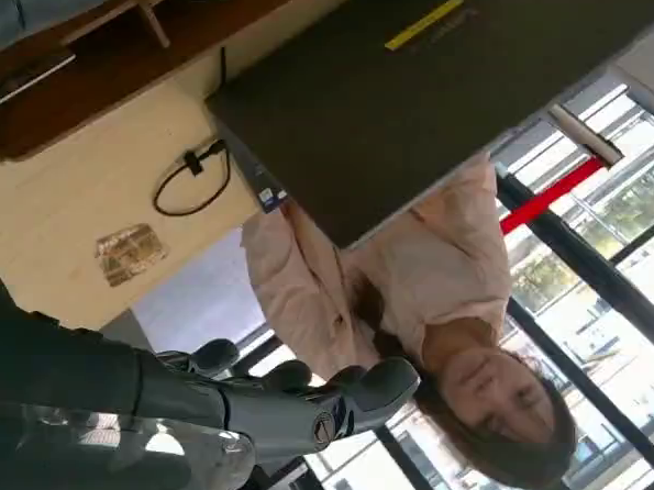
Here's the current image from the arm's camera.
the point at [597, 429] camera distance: 3320 mm
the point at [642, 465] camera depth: 3188 mm
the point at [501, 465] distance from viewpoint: 725 mm
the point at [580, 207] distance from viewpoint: 3915 mm
